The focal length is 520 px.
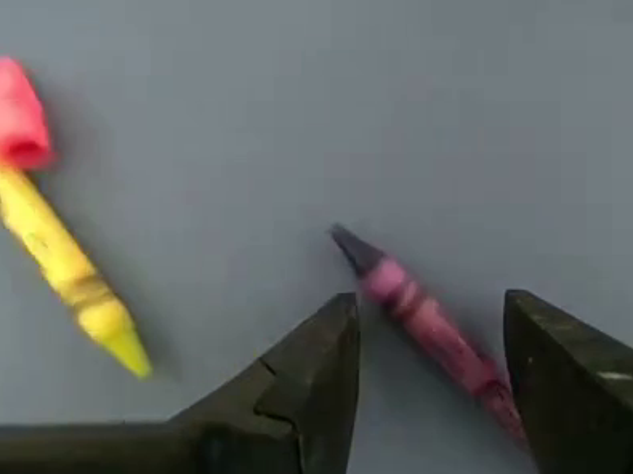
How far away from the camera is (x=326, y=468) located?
7.3cm

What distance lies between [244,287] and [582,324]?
7.4cm

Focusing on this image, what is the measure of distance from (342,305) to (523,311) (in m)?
0.033

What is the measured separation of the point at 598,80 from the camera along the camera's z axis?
12.5 cm

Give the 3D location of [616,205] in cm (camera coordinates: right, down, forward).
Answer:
(7.4, -0.8, 12.0)

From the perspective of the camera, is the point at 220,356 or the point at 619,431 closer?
the point at 619,431

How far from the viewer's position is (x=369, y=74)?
0.129 metres

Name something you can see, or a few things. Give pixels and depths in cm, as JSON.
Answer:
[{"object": "purple crayon", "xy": [420, 324], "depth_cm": 11.3}, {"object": "yellow crayon", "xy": [13, 202], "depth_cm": 11.9}]

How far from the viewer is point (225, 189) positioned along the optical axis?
5.02 inches

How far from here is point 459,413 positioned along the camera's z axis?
11.6cm

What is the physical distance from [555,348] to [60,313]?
4.21 inches

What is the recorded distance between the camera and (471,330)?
0.388 feet

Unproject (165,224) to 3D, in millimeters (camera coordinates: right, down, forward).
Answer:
(-35, -3, 127)

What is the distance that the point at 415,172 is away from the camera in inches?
4.91

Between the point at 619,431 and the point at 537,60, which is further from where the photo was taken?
the point at 537,60

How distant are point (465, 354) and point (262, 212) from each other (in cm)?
5.7

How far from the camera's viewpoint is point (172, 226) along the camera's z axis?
5.01 inches

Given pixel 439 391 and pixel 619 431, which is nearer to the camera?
pixel 619 431
